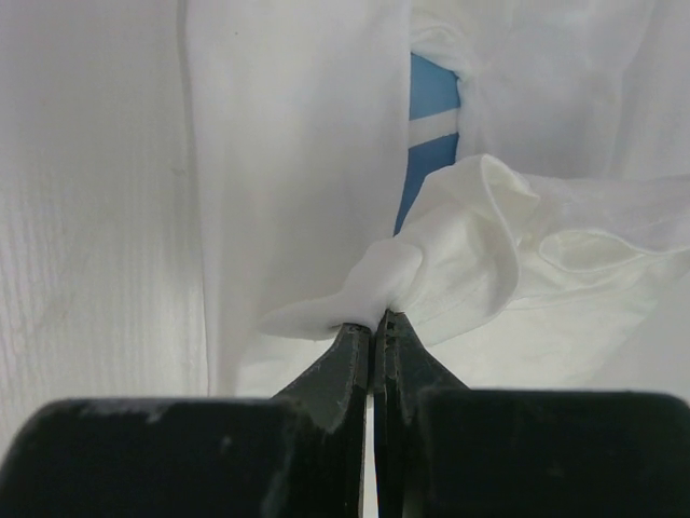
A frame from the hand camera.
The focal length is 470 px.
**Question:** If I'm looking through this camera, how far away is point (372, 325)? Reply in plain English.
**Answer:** Point (372, 325) lies at roughly 12.4 cm from the camera.

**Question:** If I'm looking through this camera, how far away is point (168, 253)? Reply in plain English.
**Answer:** Point (168, 253) lies at roughly 21.4 cm from the camera.

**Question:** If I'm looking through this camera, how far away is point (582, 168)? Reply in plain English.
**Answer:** Point (582, 168) lies at roughly 27.8 cm from the camera.

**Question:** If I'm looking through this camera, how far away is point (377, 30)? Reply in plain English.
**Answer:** Point (377, 30) lies at roughly 21.8 cm from the camera.

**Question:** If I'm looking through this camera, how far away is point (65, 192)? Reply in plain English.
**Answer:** Point (65, 192) lies at roughly 19.6 cm from the camera.

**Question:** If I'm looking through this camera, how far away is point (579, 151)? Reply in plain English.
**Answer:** Point (579, 151) lies at roughly 27.4 cm from the camera.

